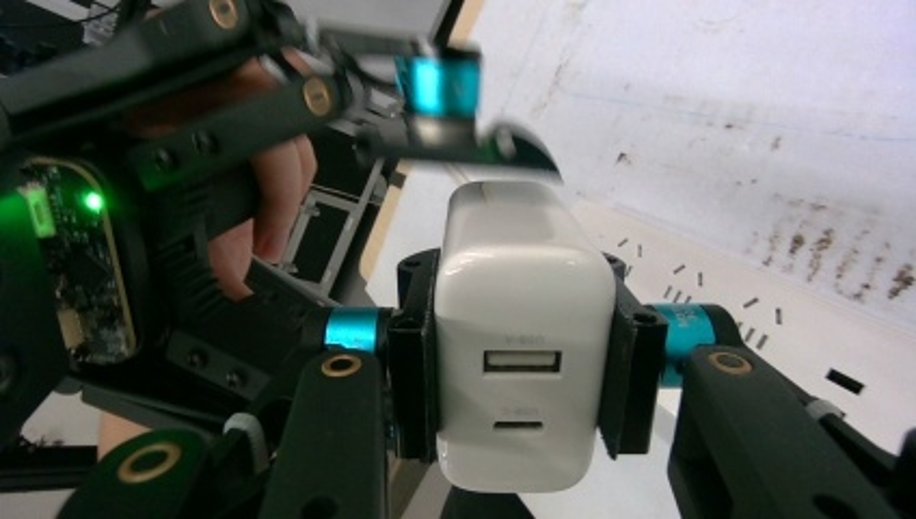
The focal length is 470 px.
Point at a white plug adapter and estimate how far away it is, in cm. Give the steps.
Position in the image: (526, 275)
Endpoints: (437, 337), (608, 337)
Span in pixels = 608 − 437 = 171 px
True span ≈ 3.0 cm
Depth = focal length × true span / span in pixels = 470 × 3.0 / 171 = 8.2 cm
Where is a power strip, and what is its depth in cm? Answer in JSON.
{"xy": [843, 353], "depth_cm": 19.6}
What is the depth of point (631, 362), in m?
0.079
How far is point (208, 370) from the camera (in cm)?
11.8
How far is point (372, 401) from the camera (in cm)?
6.3
